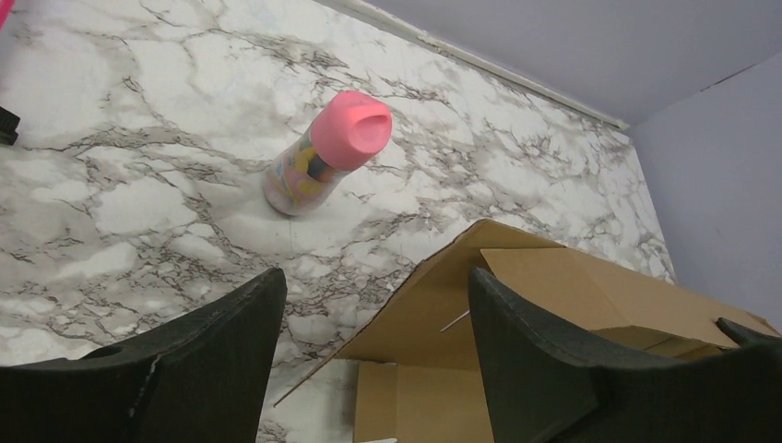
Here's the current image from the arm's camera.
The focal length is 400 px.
10 cm of clearance, enough for the pink cap @ (351, 125)? Yes or no?

yes

Compare the depth of the box @ (419, 396) and the pink cap @ (351, 125). Which is farther?

the box

